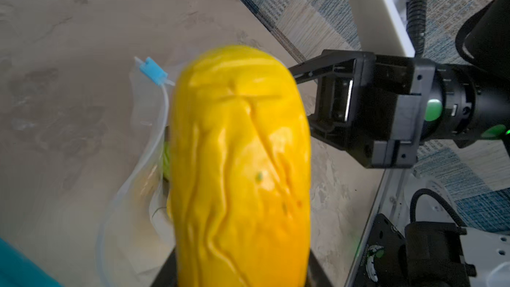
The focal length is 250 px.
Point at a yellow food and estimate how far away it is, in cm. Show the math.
Position in the image: (239, 126)
Edges: (171, 189), (309, 190)
Size in the image = √((309 − 171)² + (190 − 189)²) = 138 px
True size ≈ 3.6 cm
Depth = focal length × true size ÷ size in the image = 250 × 3.6 ÷ 138 = 6.5 cm
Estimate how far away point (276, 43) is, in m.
0.645
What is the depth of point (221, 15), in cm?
60.4
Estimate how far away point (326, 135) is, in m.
0.184
